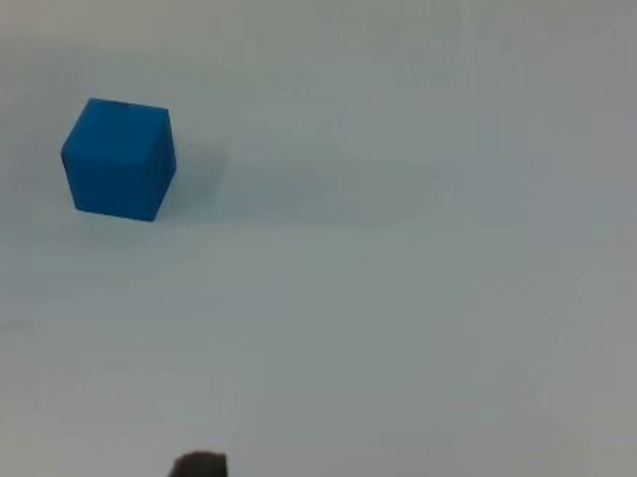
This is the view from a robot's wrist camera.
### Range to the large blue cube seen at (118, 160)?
49.3 cm

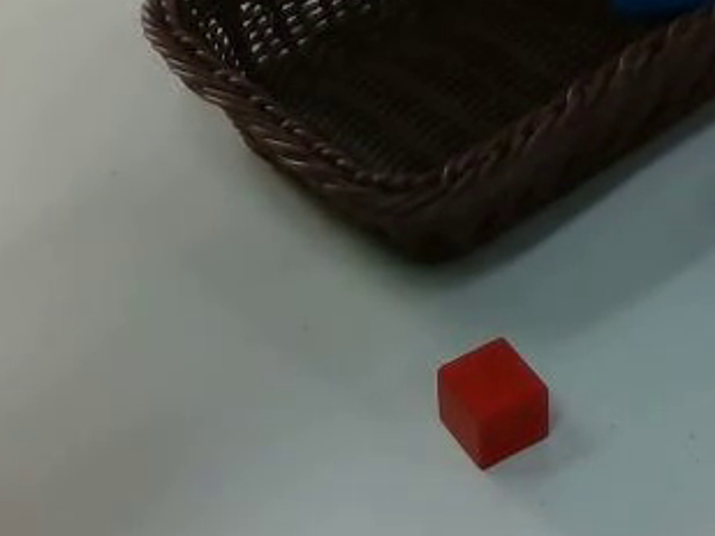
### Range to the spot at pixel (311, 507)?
48.9 cm

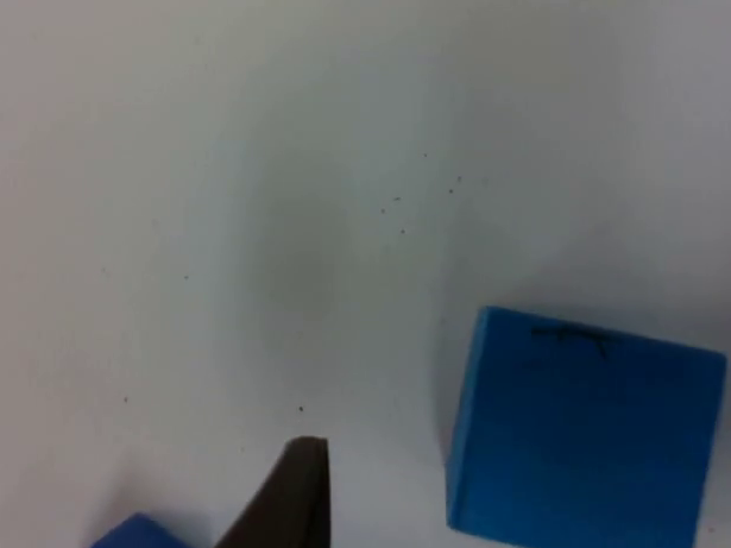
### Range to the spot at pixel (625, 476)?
14.9 cm

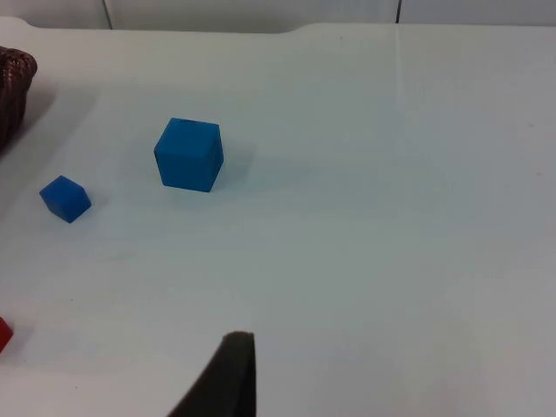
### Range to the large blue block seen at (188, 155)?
49.8 cm

